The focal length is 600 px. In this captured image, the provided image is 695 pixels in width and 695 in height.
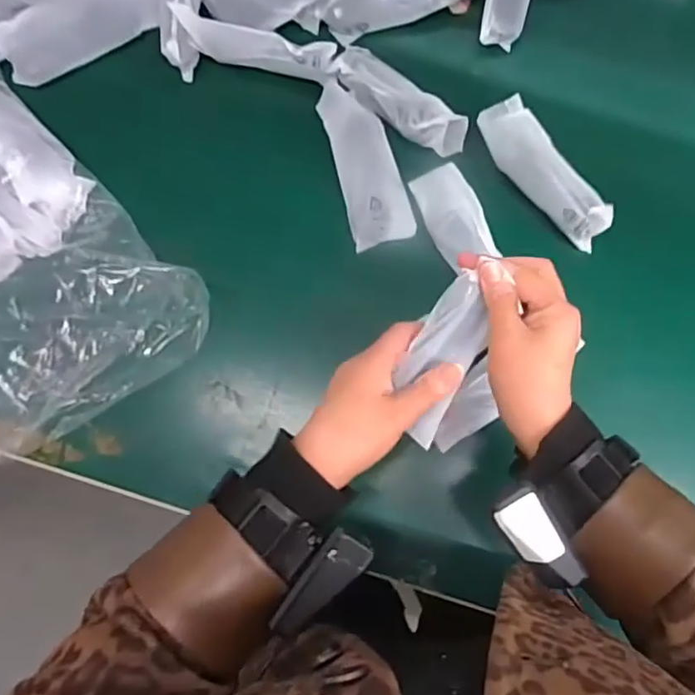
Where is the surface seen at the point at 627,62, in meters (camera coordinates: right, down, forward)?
(0.294, -0.299, 0.595)

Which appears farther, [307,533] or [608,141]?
[608,141]

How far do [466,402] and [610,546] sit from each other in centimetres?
18.9

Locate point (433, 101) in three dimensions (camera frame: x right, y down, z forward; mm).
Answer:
(80, -221, 537)

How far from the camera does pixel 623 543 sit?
0.33 meters

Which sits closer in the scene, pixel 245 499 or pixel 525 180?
pixel 245 499

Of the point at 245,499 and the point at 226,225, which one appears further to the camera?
the point at 226,225

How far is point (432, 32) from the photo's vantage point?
1.950 ft

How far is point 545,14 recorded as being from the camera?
2.003 ft

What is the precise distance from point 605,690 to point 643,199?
0.53 m

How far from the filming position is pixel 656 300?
59.9 cm

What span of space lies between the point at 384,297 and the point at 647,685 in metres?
0.51

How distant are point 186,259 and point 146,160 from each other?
9.5 cm

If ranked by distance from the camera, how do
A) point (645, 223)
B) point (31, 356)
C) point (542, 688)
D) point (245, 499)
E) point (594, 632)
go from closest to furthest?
point (542, 688), point (594, 632), point (245, 499), point (31, 356), point (645, 223)

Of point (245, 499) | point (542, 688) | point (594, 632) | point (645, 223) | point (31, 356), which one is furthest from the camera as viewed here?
point (645, 223)

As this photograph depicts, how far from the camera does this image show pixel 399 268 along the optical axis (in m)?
0.70

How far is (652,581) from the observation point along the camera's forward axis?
318mm

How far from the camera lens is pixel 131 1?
0.59 metres

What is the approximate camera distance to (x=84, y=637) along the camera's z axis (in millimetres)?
338

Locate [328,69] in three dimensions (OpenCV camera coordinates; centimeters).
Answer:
(-1.3, -25.3, 55.9)

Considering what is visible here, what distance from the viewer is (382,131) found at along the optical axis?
0.55 metres

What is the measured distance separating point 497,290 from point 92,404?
352 millimetres

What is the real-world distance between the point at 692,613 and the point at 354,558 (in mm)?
193
